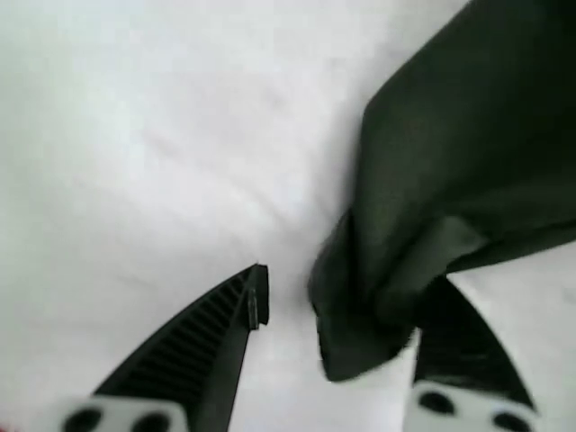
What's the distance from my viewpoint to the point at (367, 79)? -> The distance between the lens and the point at (367, 79) is 11.9 centimeters.
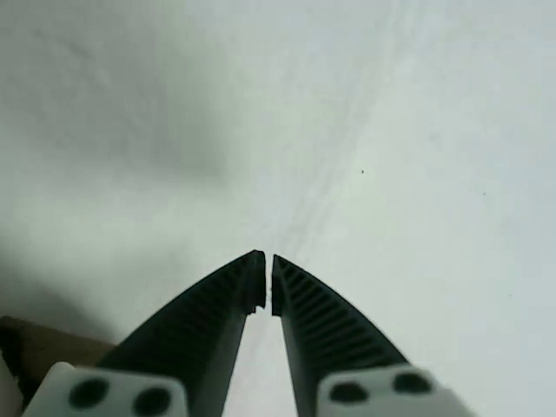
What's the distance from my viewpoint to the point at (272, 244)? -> The distance between the lens and the point at (272, 244) is 16.5 centimeters.
